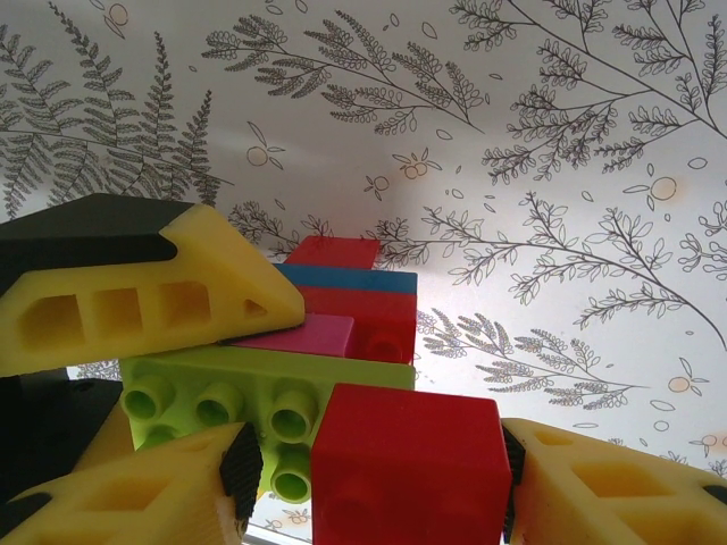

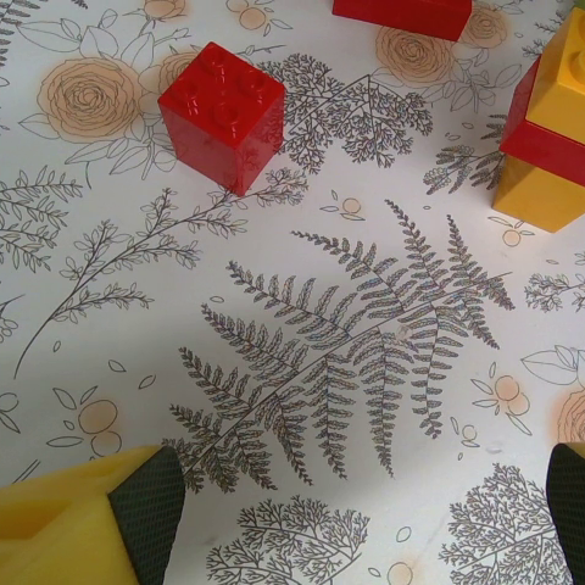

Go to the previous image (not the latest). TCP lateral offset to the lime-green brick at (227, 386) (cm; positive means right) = -3.0
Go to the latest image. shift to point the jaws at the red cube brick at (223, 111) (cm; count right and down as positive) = [-4.8, -5.7]
